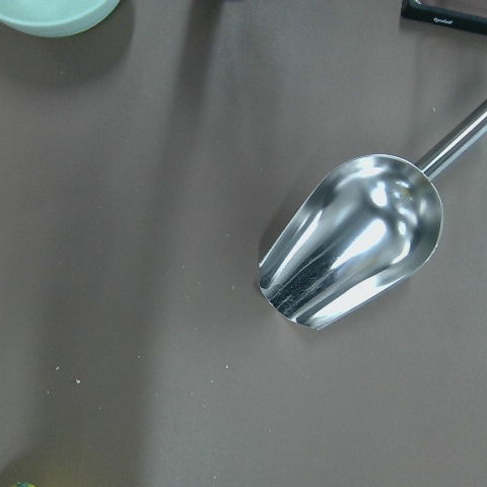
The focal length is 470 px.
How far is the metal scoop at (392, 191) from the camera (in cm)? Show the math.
True span ≈ 8.5 cm
Opposite edges: (371, 155), (430, 255)
Span in the image = √((430 − 371)² + (255 − 155)²) = 116 px
Depth = focal length × true span ÷ span in the image = 470 × 8.5 ÷ 116 = 34.4 cm
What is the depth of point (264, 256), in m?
0.379
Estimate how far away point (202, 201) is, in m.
0.380
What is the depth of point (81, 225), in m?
0.376
